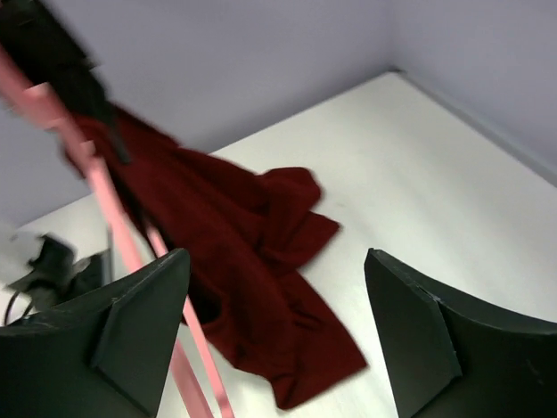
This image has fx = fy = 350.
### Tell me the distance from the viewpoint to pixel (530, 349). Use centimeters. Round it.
5 centimeters

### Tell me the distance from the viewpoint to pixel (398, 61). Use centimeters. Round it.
79 centimeters

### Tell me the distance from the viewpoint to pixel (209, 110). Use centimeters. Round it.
76 centimeters

